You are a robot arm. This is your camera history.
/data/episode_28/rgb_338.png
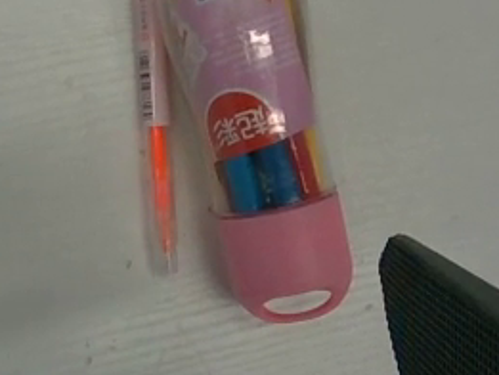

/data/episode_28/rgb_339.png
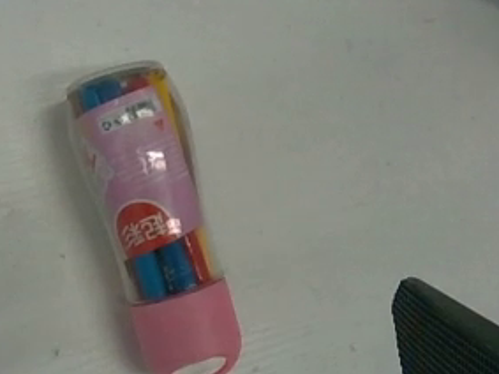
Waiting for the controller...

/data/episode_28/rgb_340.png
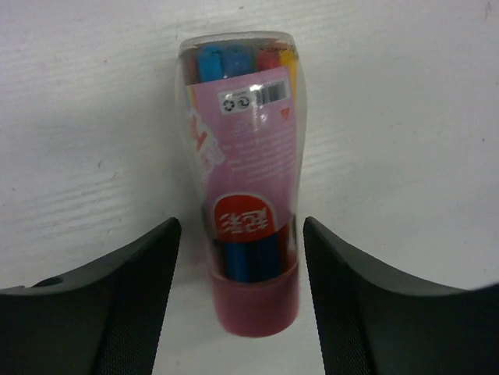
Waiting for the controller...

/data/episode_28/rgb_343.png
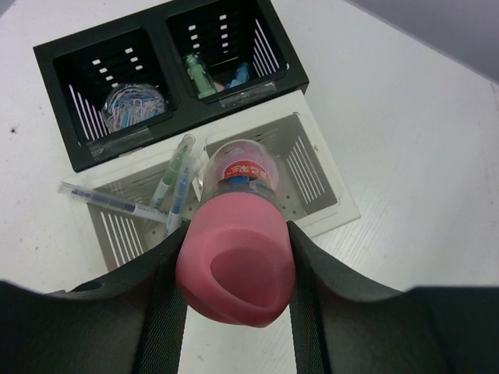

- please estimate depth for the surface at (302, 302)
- 8.8cm
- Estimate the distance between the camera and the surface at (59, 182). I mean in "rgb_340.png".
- 13.4cm
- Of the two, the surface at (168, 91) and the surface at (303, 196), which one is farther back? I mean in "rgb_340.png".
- the surface at (303, 196)
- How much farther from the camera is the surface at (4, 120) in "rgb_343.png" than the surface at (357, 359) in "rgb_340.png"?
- 27.7cm
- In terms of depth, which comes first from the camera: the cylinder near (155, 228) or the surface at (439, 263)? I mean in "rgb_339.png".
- the cylinder near (155, 228)
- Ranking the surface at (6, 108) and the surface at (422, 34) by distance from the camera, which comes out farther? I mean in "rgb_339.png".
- the surface at (422, 34)
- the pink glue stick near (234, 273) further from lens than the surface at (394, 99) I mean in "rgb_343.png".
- no
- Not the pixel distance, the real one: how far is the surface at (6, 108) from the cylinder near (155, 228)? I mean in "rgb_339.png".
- 8.4cm
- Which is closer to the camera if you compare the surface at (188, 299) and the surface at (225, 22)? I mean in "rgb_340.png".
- the surface at (225, 22)
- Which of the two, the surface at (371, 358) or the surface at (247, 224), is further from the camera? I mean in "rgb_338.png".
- the surface at (371, 358)
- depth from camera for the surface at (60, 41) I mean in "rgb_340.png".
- 12.0cm
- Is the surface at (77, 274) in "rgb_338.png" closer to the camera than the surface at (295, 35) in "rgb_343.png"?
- yes
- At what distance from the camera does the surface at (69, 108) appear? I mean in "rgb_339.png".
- 27.6cm
